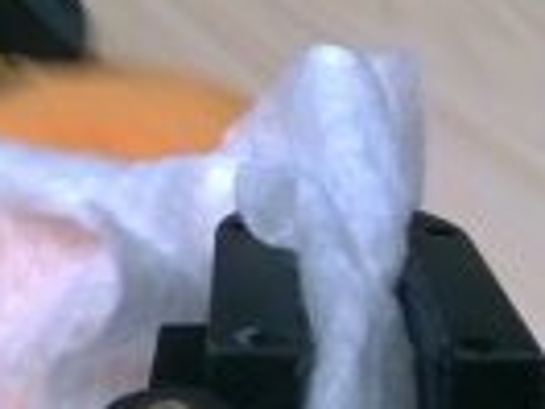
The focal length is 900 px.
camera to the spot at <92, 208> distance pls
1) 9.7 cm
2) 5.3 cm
1
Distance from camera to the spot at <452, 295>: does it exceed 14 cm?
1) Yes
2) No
2
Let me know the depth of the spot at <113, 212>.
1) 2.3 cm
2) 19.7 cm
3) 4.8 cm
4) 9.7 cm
4
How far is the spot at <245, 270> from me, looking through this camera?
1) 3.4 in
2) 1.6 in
1
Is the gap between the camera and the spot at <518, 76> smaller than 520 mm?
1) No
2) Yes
2
